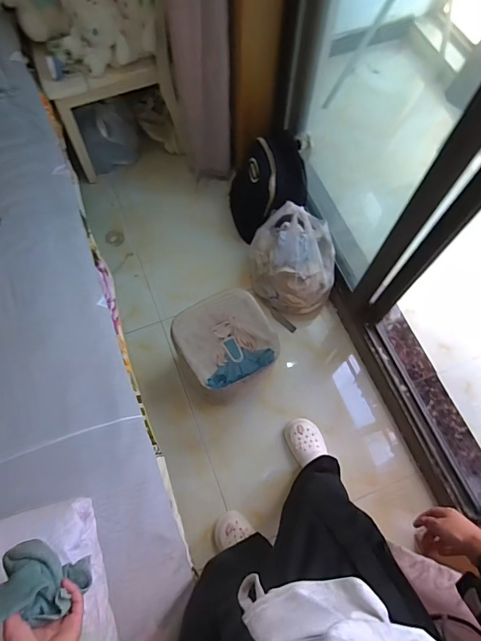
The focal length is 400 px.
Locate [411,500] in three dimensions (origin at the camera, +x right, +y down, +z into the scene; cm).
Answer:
(53.4, 56.3, 123.6)

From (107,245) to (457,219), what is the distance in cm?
113.7

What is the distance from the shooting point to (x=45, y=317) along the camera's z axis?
2.954ft

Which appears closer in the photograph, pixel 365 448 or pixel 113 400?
pixel 113 400

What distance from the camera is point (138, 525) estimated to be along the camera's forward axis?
0.775 meters

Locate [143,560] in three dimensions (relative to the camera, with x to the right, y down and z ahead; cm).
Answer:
(-18.3, 45.5, 74.6)

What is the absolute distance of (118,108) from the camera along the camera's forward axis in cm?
139.5

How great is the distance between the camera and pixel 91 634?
608 mm

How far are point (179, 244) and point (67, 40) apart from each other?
0.699 metres

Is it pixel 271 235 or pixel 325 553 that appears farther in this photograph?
pixel 271 235

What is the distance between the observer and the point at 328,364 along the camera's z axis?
1.470 metres

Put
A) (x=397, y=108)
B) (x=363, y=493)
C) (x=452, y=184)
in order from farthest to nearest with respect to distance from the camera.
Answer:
1. (x=397, y=108)
2. (x=363, y=493)
3. (x=452, y=184)

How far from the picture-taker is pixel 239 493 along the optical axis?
120.4 centimetres

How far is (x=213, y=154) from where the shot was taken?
1.412 metres

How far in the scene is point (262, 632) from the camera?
359mm

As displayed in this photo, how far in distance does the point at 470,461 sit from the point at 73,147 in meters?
1.671

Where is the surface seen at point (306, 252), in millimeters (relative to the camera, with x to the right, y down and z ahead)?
(207, -214, 1248)

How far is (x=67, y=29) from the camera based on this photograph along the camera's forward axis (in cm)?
118.8

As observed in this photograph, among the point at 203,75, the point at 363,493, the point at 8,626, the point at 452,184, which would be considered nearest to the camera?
the point at 8,626

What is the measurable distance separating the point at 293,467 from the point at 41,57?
148.5 cm

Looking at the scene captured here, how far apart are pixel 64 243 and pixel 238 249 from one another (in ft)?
2.290

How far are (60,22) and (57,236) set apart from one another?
0.674 meters

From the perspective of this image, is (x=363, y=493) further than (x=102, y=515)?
Yes
